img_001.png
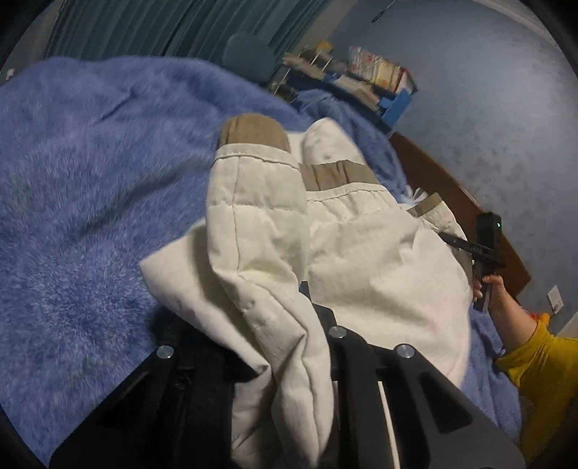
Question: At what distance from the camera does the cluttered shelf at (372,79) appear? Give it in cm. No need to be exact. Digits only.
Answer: 122

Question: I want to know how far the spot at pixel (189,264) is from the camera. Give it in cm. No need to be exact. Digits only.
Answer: 9

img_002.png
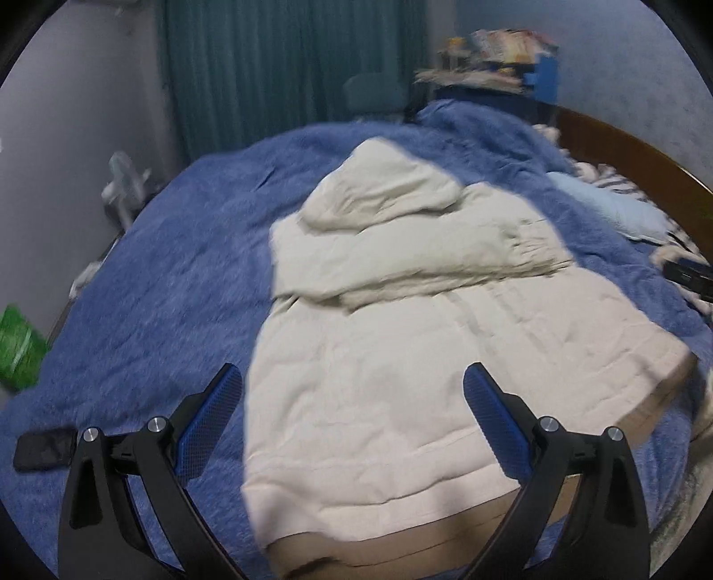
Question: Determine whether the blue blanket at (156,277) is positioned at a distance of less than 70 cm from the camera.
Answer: Yes

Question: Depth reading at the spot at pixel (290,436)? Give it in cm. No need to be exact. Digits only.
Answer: 19

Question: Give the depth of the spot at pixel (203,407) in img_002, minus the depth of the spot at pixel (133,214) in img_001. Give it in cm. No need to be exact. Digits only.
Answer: -7

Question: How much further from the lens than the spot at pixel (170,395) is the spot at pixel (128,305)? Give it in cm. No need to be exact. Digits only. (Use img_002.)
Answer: 13

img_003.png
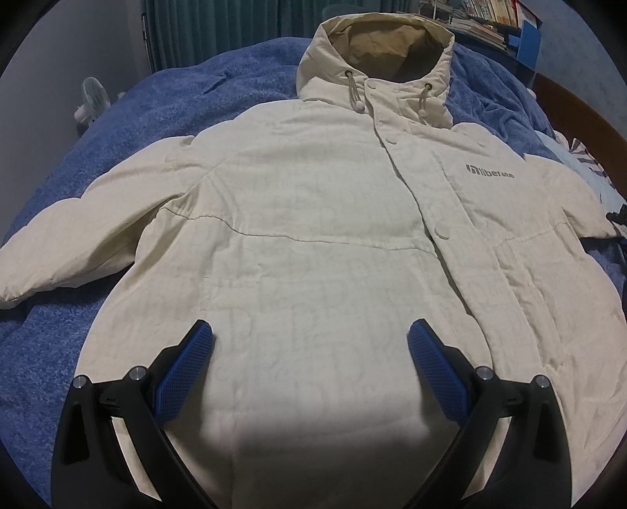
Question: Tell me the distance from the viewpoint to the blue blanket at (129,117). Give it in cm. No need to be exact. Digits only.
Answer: 39

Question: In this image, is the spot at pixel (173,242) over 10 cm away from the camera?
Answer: Yes

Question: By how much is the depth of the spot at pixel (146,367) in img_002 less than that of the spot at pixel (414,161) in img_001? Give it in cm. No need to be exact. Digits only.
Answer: 97

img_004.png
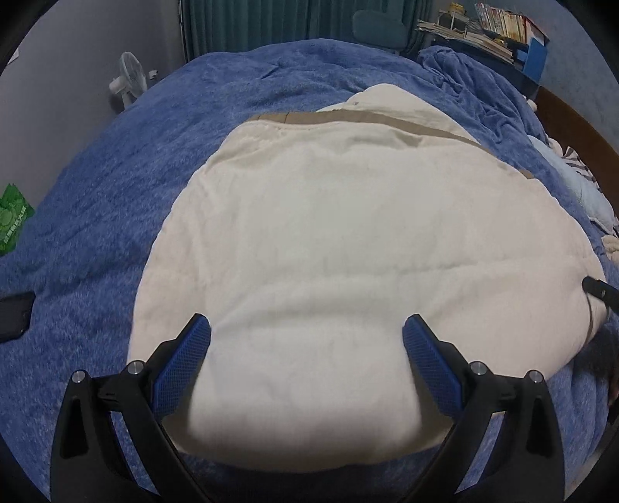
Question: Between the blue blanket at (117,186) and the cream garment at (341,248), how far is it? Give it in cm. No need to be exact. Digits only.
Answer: 34

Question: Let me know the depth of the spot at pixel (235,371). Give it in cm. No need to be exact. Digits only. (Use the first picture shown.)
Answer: 7

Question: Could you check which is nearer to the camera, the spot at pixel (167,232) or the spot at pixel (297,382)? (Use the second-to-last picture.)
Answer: spot at pixel (297,382)

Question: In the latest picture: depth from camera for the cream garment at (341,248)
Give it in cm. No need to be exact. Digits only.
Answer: 12

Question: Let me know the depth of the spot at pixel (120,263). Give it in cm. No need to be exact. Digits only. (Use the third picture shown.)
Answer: 15

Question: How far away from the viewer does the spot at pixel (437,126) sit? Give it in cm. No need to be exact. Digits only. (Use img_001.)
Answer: 111

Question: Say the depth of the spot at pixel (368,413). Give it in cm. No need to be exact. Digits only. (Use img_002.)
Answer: 20

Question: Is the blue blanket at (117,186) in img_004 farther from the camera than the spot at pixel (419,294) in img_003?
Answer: Yes

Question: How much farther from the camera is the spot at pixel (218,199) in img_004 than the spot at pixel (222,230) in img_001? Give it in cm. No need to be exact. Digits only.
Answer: 7

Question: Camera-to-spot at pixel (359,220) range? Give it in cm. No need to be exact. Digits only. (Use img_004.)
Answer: 13

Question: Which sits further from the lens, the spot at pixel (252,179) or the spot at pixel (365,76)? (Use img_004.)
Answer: spot at pixel (365,76)

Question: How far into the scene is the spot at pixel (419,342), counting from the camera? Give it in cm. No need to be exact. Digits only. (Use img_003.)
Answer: 10

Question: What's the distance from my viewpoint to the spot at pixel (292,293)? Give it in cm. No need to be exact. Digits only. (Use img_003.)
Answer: 14

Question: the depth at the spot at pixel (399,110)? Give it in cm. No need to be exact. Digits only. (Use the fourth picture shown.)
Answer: 22

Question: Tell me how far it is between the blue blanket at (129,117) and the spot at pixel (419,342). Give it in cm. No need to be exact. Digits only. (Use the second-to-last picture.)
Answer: 70

